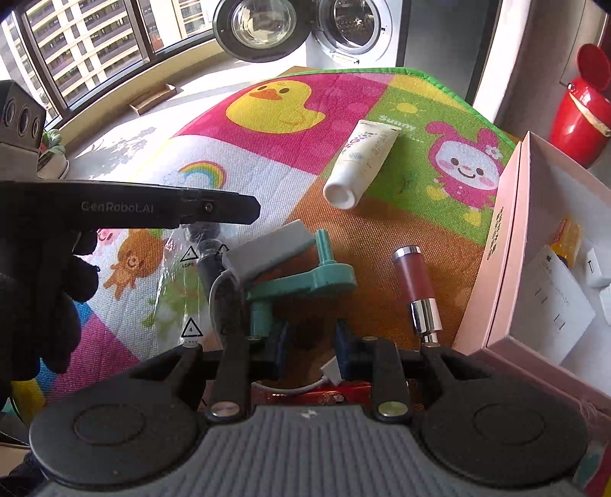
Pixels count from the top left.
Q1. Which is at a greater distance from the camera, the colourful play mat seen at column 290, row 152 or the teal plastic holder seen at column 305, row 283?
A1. the colourful play mat

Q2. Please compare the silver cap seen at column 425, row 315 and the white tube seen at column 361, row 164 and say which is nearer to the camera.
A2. the silver cap

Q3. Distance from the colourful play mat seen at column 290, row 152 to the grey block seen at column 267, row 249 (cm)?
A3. ~12.2 centimeters

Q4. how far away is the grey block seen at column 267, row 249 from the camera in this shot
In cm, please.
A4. ~17.9 centimeters

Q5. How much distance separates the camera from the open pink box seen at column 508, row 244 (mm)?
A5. ~141 millimeters

